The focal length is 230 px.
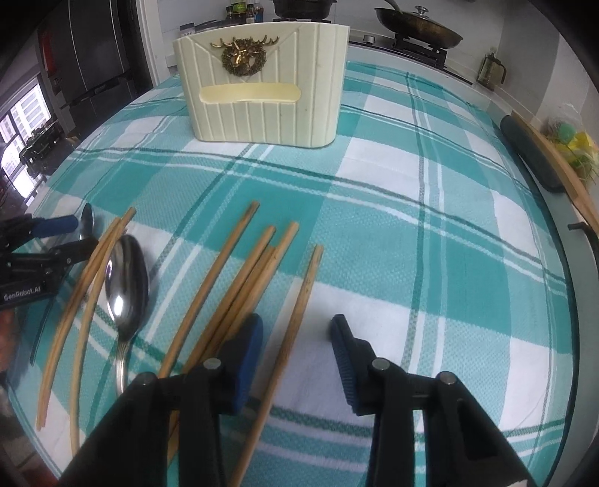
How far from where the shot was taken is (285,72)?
13.7 centimetres

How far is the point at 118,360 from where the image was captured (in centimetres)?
10.3

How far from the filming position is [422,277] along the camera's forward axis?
0.137 meters

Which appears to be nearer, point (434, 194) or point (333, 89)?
point (333, 89)

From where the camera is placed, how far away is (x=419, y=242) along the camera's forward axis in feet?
0.493

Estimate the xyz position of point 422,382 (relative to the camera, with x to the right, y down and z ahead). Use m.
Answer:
(0.043, 0.042, 0.061)

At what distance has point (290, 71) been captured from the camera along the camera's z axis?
0.135m

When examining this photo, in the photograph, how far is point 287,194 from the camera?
0.170m

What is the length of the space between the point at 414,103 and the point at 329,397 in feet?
1.457

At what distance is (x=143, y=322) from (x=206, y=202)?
0.328 feet

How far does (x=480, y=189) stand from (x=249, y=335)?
0.885ft

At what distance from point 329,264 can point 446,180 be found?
16.4 centimetres

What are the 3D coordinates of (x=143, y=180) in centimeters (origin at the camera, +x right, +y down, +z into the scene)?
(-15.2, -7.9, 18.4)

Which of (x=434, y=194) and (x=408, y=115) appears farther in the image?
(x=408, y=115)

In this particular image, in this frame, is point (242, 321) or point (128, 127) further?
point (128, 127)

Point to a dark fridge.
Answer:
(89,49)

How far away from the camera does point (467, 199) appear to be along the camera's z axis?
0.177 meters

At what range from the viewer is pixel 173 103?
0.947 ft
